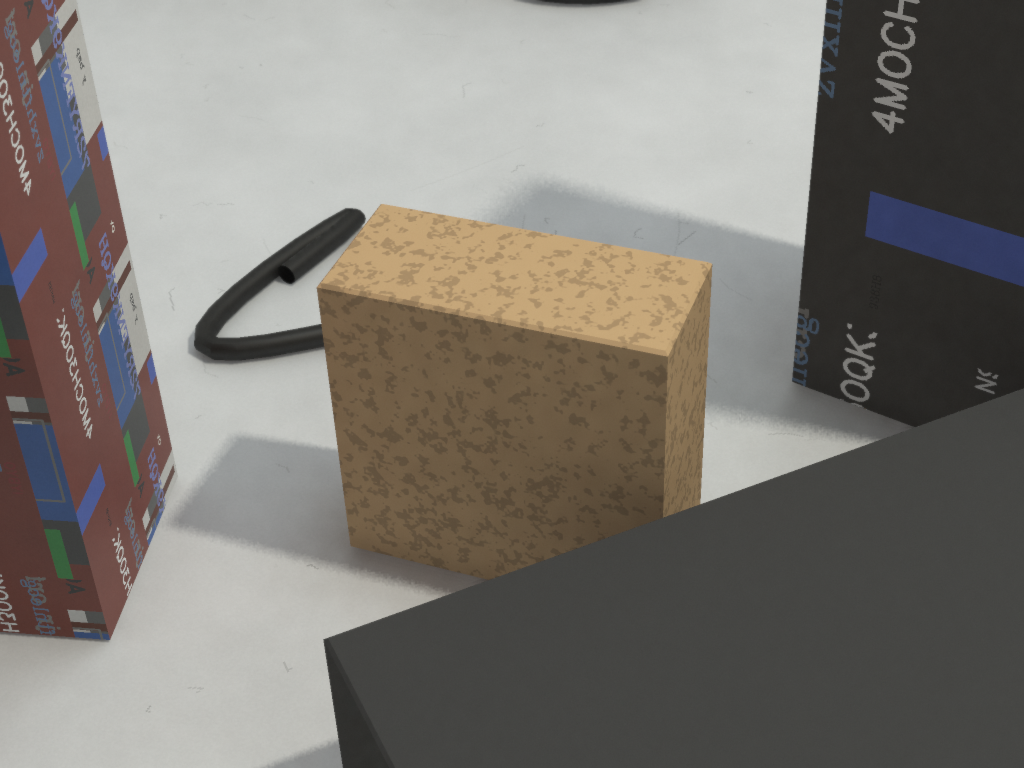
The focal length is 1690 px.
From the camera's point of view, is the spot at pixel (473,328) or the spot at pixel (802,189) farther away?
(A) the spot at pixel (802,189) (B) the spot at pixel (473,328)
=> (A) the spot at pixel (802,189)
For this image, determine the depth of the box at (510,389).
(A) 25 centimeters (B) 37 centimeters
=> (B) 37 centimeters
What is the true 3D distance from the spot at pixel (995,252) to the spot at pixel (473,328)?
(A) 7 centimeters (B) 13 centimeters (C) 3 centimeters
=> (B) 13 centimeters
